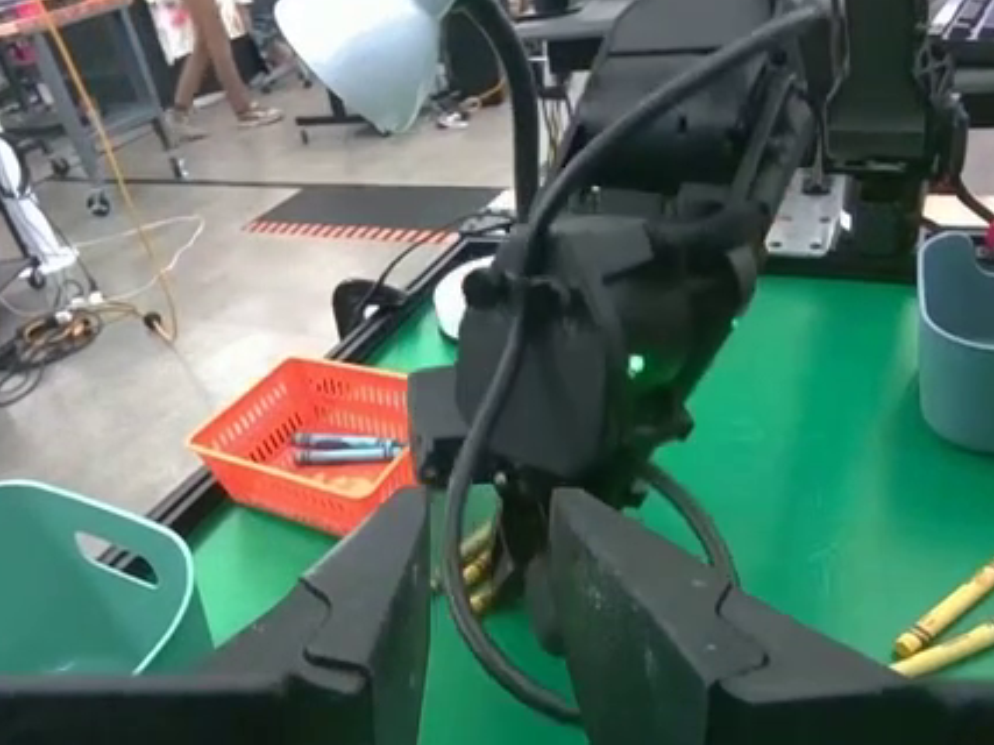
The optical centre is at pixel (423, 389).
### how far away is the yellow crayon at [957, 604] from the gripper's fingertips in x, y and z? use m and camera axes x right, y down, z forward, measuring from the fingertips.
(0.236, 0.080, 0.234)

